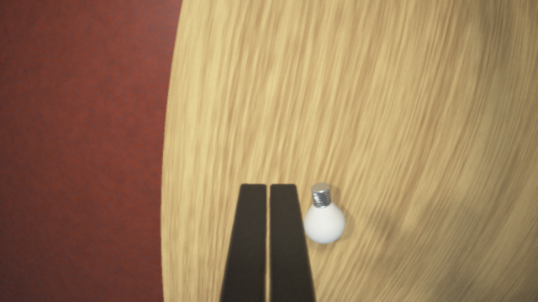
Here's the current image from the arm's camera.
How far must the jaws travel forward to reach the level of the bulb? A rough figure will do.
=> 110 mm forward.
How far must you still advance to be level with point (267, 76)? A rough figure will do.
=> It's 141 mm.
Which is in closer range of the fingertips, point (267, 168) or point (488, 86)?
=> closer: point (267, 168)
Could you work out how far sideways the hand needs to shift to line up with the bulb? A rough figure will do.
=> Roughly 47 mm right for the bulb.
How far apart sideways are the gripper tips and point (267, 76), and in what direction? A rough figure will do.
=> Roughly 1 mm left.
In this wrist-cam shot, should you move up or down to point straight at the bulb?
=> Shift down.
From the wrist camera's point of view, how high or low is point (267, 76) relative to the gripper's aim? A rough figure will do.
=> You need 29 mm up.
